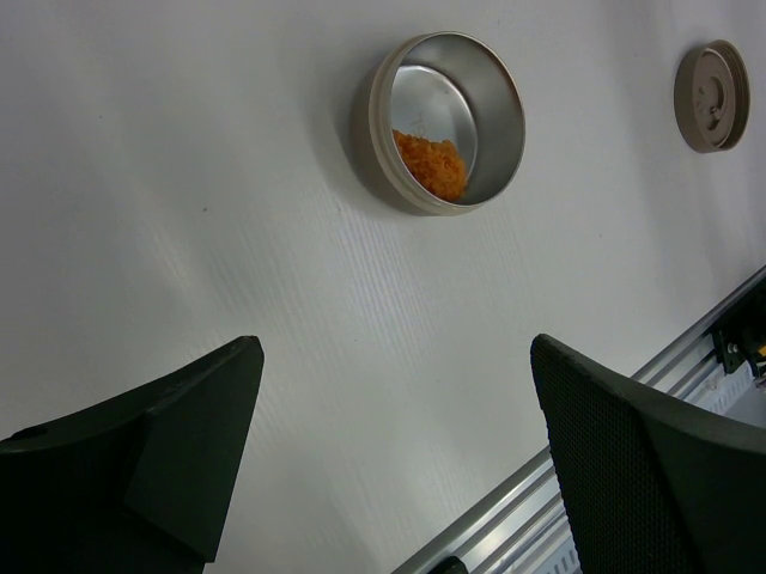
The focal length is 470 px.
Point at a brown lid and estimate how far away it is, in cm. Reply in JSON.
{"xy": [711, 78], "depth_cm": 50.8}
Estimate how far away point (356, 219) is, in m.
0.323
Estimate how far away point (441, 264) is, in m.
0.359
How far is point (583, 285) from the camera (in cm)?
44.0
